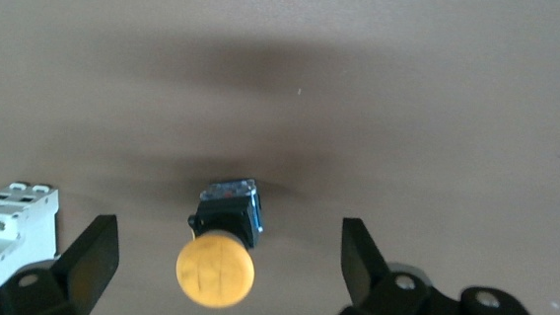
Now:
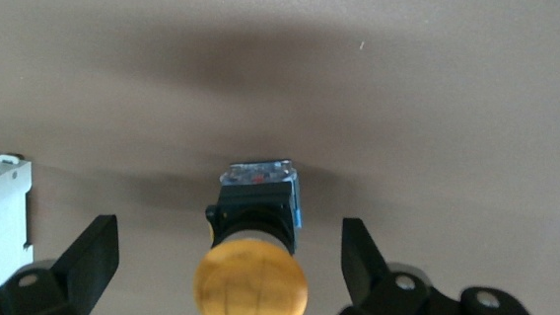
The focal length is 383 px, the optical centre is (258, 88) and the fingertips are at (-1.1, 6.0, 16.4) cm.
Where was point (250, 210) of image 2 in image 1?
[220, 217]
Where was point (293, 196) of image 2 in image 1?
[253, 206]
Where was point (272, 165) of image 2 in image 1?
[239, 183]
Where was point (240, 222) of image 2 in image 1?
[211, 226]
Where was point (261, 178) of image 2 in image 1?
[230, 193]
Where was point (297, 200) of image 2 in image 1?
[258, 208]
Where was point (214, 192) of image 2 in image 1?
[198, 205]
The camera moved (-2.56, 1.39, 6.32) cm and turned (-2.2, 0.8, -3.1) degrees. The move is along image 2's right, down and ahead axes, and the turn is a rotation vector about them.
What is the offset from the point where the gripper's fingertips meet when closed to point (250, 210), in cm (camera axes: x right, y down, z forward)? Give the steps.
Same point in image 1: (220, 217)
Lens distortion: small
Without the rotation = (220, 217) rotated by (2.2, -0.8, 3.1) degrees = (209, 199)
Shift in x = 209 - 250 = -41 px
Pixels from centre = 209 - 258 = -49 px
Depth = (focal length * move right - pixels from centre * move ahead) / shift = (383 * (-2.56) - (-49) * 6.32) / (-41) = (-980.48 - (-309.68)) / (-41) = -670.8 / (-41) = 16.4 cm
Right of the camera = (x - centre x) * depth / focal length = (250 - 258) * 16.4 / 383 = -0.3 cm
Down from the camera = (y - centre y) * depth / focal length = (210 - 88) * 16.4 / 383 = 5.2 cm
Offset = (right, down, depth) - fingertips = (-0.3, 5.2, 16.4) - (-1.1, 6.0, 16.4) = (0.8, -0.8, 0.0) cm
Between the fingers? yes
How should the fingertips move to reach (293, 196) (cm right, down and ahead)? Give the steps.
Same point in image 1: (253, 206)
Lens distortion: small
Without the rotation = (253, 206) rotated by (2.2, -0.8, 3.1) degrees = (242, 190)
Shift in x = 242 - 293 = -51 px
Pixels from centre = 242 - 258 = -16 px
Depth = (focal length * move right - pixels from centre * move ahead) / shift = (383 * (-2.56) - (-16) * 6.32) / (-51) = (-980.48 - (-101.12)) / (-51) = -879.36 / (-51) = 17.2 cm
Right of the camera = (x - centre x) * depth / focal length = (293 - 258) * 17.2 / 383 = 1.6 cm
Down from the camera = (y - centre y) * depth / focal length = (196 - 88) * 17.2 / 383 = 4.9 cm
Offset = (right, down, depth) - fingertips = (1.6, 4.9, 17.2) - (-1.1, 6.0, 16.4) = (2.7, -1.1, 0.8) cm
Between the fingers? maybe
